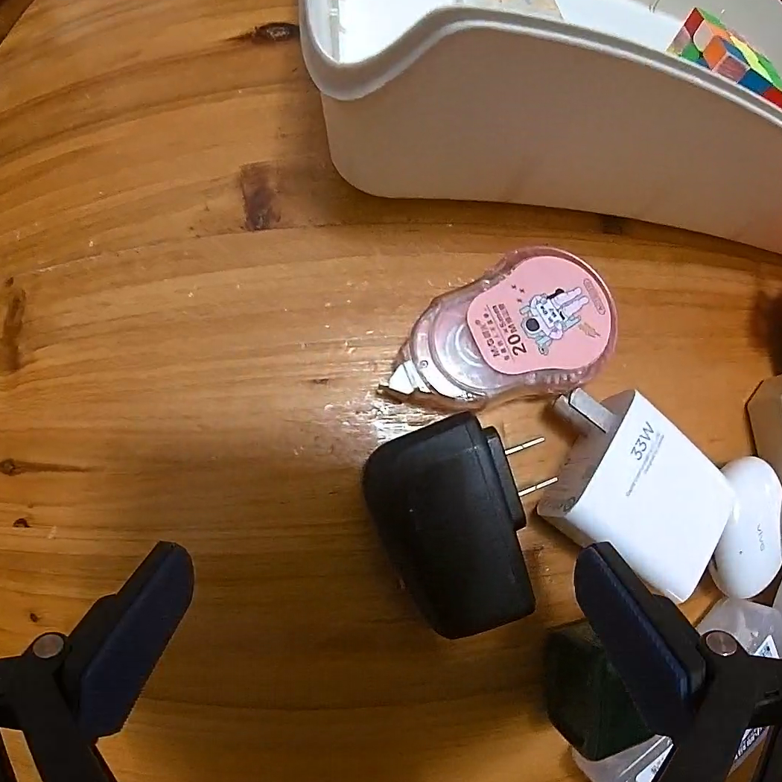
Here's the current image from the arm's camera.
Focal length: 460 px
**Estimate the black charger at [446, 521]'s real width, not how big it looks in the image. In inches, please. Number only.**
1.5

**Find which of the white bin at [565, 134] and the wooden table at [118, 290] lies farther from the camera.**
wooden table

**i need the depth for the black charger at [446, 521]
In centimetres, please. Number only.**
10.7

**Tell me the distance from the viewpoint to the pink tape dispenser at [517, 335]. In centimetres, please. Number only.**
12.3

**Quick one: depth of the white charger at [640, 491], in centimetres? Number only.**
10.9

